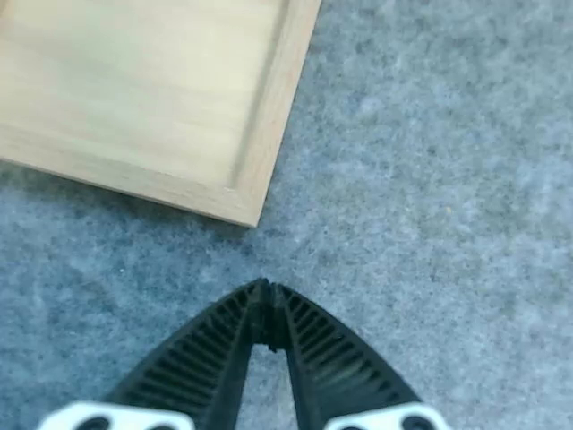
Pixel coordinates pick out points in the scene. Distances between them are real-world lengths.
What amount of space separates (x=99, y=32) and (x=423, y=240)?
0.14 metres

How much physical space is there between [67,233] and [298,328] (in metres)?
0.09

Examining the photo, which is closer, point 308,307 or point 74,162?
point 308,307

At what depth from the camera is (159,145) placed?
0.457 feet

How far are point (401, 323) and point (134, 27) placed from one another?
0.458 ft

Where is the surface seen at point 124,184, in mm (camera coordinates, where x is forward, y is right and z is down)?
(137, -59, -11)

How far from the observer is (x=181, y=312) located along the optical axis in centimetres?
13.3

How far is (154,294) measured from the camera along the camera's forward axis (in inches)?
5.27

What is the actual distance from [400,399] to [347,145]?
3.48 inches

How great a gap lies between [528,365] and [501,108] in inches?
3.54

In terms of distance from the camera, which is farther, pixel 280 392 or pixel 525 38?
pixel 525 38

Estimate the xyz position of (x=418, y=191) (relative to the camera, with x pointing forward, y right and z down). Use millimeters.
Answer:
(142, 42, -8)

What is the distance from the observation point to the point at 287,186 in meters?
0.14

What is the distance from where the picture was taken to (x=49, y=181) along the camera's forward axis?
13.9 cm

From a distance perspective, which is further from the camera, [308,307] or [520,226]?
[520,226]

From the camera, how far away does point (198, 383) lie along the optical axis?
0.09 meters

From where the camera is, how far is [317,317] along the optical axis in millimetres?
104

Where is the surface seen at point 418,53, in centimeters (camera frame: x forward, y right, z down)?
(15.0, 4.5, -6.0)

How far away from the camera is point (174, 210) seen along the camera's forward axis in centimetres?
13.9

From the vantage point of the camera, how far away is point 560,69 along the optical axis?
0.15 meters

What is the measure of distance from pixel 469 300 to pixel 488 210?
0.105 feet
